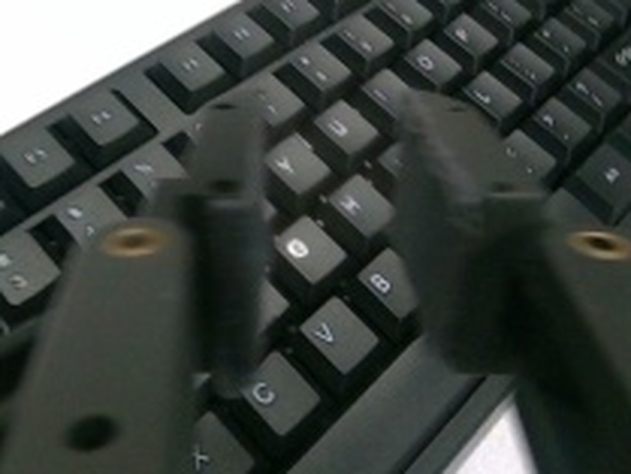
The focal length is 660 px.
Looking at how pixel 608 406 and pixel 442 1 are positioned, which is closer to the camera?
pixel 608 406

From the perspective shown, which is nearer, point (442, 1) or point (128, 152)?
point (128, 152)

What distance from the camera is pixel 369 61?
186 millimetres

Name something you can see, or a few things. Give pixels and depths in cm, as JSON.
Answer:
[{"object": "letter keys", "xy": [333, 255], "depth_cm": 15.5}]

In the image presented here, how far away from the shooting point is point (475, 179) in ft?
0.283

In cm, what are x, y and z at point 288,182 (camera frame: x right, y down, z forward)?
(-0.7, -1.4, 16.2)

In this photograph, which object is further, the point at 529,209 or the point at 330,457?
the point at 330,457

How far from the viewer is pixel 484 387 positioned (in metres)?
0.153

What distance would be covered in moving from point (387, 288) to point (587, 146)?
8.2 centimetres

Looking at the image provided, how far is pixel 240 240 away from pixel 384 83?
4.48 inches

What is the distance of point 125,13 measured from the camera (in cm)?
20.9

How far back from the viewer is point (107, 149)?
15.8cm

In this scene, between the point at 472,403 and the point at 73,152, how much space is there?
0.111 meters

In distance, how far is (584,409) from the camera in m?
0.067

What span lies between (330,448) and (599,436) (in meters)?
0.079

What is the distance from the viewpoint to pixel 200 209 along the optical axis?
0.082 m

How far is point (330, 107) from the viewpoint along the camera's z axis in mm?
181

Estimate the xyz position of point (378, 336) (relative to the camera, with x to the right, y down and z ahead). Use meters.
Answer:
(0.014, 0.022, 0.151)
